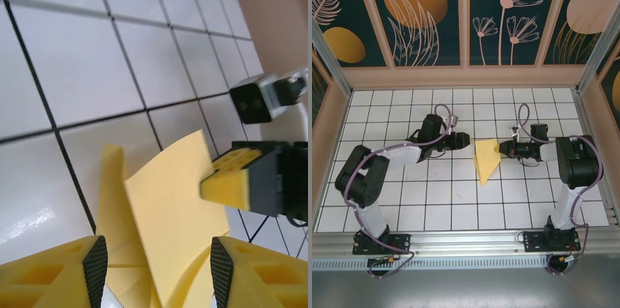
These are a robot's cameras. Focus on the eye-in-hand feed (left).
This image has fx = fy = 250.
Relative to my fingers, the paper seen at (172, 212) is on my right.
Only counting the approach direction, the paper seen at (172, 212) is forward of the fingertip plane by 81 millimetres.
